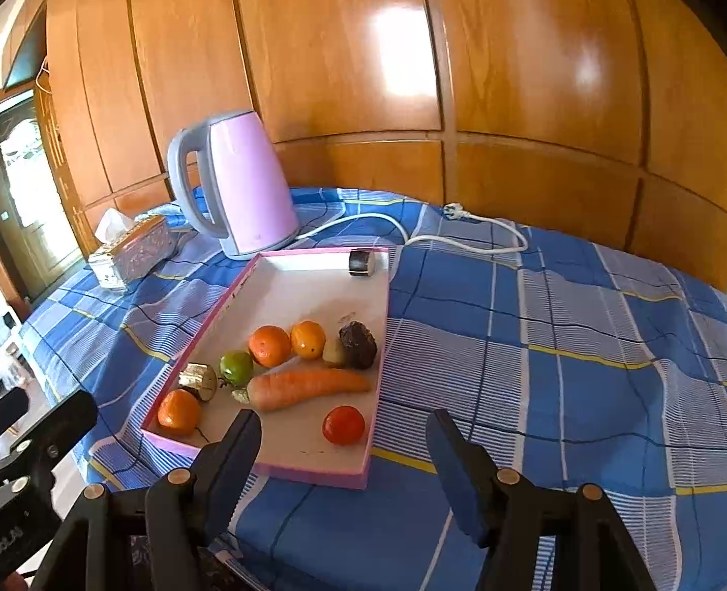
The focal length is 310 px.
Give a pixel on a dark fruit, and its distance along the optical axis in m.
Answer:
(359, 352), 0.254 m

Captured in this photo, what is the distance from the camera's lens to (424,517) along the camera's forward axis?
0.533 feet

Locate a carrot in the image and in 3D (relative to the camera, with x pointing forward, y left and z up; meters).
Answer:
(308, 387), at (0.238, 0.043, -0.073)

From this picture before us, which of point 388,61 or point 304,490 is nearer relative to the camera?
point 304,490

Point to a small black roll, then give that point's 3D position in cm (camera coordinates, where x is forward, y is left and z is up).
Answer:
(362, 262), at (38.4, 0.1, 4.1)

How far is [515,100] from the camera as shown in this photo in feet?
1.345

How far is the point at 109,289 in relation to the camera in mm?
494

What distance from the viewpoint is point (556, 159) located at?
440mm

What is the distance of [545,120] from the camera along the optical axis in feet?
1.339

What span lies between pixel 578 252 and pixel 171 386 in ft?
1.930

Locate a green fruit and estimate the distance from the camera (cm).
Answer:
(236,365), 25.2 cm

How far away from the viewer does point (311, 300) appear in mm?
370

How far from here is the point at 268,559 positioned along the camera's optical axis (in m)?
0.141

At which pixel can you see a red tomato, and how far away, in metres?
(344, 424), 0.206 metres

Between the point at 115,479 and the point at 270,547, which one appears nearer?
the point at 270,547

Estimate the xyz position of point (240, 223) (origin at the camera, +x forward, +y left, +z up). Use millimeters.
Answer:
(455, 189, 117)

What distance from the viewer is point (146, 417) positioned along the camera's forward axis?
19.9 centimetres

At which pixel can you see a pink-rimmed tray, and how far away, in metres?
(318, 473), 0.169 metres

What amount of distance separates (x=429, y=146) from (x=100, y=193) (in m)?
1.214

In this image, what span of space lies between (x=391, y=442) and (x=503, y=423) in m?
0.092

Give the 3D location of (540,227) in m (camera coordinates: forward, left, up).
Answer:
(0.521, -0.336, 0.137)

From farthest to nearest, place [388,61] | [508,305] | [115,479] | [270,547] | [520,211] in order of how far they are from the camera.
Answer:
[520,211], [388,61], [508,305], [115,479], [270,547]

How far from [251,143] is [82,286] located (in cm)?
62.9
